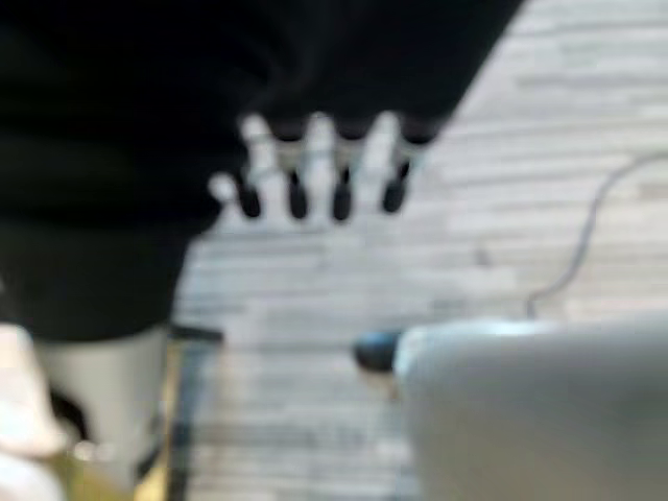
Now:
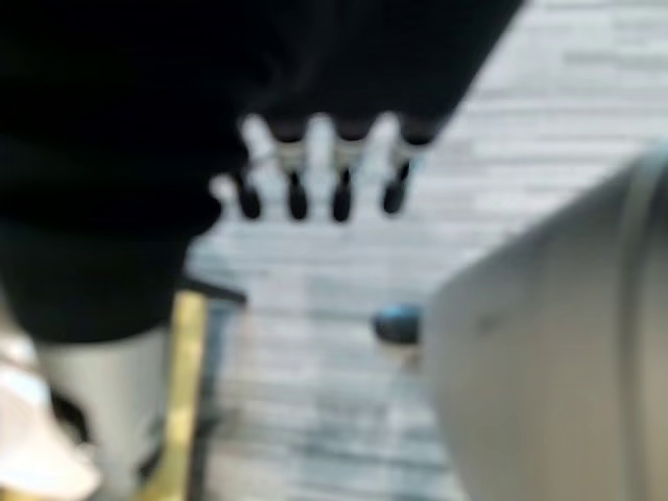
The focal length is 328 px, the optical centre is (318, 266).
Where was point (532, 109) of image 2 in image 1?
[491, 133]
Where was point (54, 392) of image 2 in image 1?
on the gripper
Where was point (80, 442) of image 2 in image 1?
on the gripper
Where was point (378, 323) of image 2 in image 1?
[359, 350]
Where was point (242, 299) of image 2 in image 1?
[219, 337]
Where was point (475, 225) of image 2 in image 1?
[447, 248]
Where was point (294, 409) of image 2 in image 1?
[277, 452]
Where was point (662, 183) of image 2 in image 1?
moved
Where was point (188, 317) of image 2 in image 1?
hidden
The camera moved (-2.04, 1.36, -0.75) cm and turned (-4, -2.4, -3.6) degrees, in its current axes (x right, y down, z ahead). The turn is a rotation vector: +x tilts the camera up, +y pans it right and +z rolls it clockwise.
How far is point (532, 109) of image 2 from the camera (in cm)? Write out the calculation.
In image 1: (491, 133)
Lens distortion: small
With the camera's turn undone = (491, 133) rotated by (4, 2.4, 3.6) degrees = (524, 114)
Parallax in x = 524 - 532 = -8 px, too small to triangulate
Depth ~ 62.0 cm
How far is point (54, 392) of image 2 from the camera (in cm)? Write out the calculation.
In image 1: it moves with the camera, so can't triangulate
Depth ~ 10.5 cm
